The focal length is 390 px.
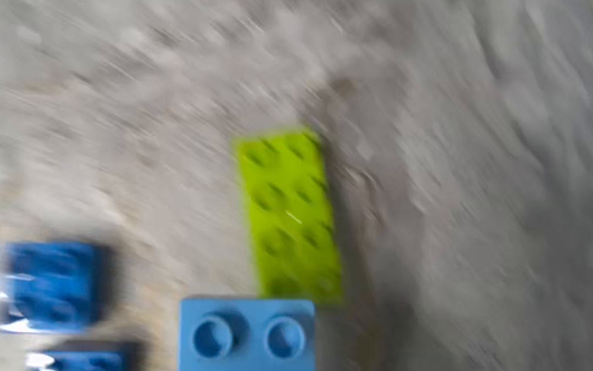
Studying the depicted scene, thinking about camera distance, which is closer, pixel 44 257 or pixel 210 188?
pixel 44 257

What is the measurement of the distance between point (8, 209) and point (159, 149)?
2.76 inches

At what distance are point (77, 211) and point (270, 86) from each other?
0.101 m

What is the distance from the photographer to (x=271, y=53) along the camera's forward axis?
0.612 ft

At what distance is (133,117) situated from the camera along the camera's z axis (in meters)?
0.171

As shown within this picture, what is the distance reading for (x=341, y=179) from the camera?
18.0cm

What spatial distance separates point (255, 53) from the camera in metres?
0.185

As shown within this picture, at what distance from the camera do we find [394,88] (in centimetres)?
19.2

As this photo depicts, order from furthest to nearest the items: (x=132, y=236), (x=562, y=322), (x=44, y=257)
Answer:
(x=562, y=322)
(x=132, y=236)
(x=44, y=257)

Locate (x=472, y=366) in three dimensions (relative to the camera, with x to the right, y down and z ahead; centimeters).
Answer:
(7.4, 7.3, 17.3)

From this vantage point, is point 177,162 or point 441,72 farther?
point 441,72

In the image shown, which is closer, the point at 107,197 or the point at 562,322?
the point at 107,197

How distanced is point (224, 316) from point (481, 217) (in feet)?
0.466

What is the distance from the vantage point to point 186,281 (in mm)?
161

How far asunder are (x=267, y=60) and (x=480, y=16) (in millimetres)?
105

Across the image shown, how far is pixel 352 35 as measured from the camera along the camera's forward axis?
0.194 meters

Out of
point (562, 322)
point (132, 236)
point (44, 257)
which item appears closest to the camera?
point (44, 257)

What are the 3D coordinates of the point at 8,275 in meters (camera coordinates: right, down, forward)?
(-0.113, 0.033, 0.138)

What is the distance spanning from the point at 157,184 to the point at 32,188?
0.180 ft

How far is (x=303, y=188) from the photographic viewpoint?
15.7 centimetres

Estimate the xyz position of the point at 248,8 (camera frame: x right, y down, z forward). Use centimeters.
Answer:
(-2.4, -7.7, 18.9)

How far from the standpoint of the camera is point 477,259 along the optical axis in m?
0.183
